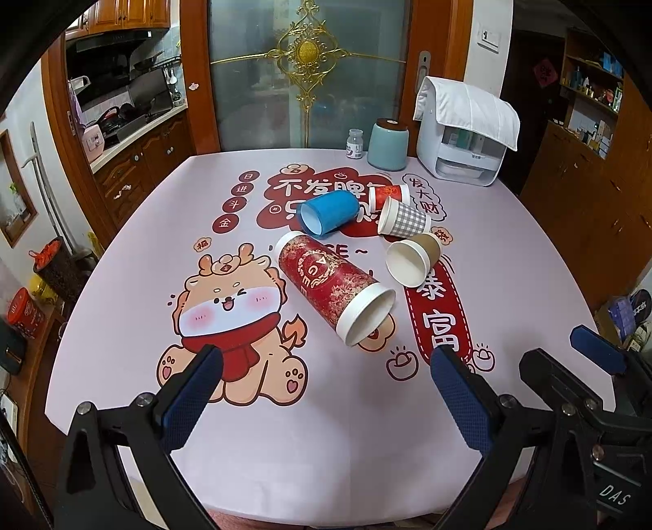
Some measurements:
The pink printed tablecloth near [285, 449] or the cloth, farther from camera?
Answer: The cloth
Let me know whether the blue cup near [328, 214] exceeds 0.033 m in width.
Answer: Yes
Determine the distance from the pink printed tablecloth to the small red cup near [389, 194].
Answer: About 0.455 m
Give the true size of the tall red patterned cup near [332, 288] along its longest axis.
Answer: About 0.178 m
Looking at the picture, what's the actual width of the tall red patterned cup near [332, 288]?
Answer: About 0.071 m
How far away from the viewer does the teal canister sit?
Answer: About 0.592 m
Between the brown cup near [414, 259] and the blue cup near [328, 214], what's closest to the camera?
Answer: The brown cup
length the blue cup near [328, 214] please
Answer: About 0.118 m
